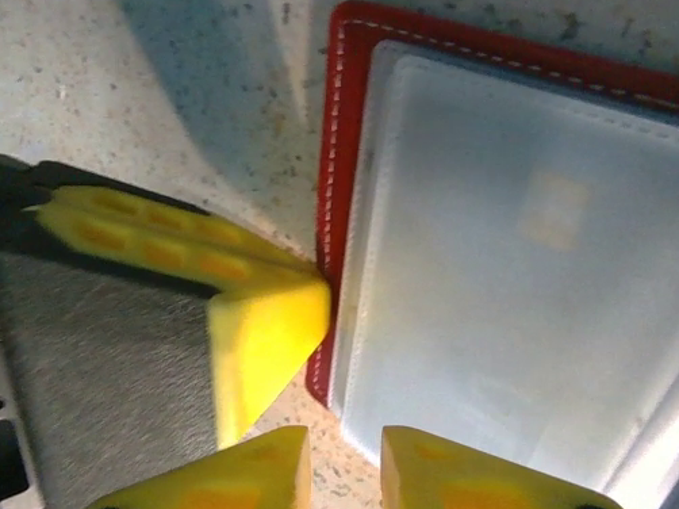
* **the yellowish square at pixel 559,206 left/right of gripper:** right
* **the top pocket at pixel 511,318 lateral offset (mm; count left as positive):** -28
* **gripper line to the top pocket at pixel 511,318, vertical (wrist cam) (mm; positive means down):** -24
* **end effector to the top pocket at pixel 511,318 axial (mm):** 6
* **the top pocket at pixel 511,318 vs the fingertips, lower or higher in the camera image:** higher
